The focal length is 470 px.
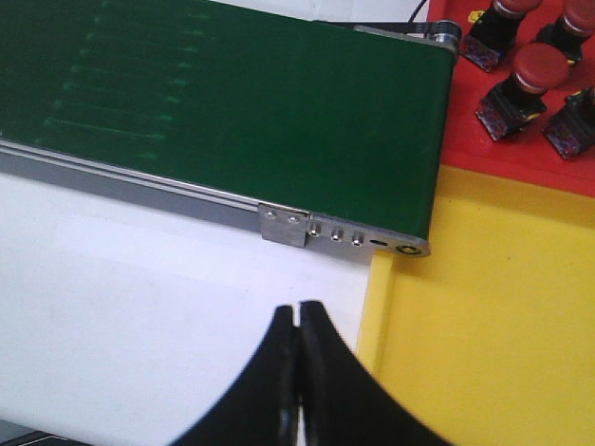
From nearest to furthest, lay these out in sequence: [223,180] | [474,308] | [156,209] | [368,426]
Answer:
1. [368,426]
2. [223,180]
3. [474,308]
4. [156,209]

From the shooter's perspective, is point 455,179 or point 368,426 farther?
point 455,179

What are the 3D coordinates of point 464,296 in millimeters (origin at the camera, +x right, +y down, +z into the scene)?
(124, 54, 351)

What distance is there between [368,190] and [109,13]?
23.3cm

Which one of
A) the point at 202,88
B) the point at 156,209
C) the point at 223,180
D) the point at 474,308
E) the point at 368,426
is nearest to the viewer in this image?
the point at 368,426

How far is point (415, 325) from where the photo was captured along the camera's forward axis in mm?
343

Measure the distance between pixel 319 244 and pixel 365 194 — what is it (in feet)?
0.249

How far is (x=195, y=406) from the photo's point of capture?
0.323 meters

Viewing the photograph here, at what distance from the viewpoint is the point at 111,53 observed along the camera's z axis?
33.4cm

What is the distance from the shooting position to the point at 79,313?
0.343 m

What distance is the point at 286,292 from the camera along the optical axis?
1.153 ft

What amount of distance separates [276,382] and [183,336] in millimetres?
276

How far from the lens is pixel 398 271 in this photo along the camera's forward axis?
0.356 meters

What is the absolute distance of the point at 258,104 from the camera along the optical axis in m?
0.323

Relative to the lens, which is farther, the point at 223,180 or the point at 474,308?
the point at 474,308

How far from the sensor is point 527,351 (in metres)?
0.339

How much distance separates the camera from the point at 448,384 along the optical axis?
1.081ft

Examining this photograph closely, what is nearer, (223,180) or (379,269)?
(223,180)

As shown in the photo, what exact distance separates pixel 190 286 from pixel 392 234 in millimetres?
156

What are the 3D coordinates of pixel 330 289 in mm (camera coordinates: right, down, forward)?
(25, 50, 353)

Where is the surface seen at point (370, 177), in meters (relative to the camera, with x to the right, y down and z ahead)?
(0.048, -0.030, 0.307)

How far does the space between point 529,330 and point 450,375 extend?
6.8 centimetres

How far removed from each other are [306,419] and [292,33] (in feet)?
1.003
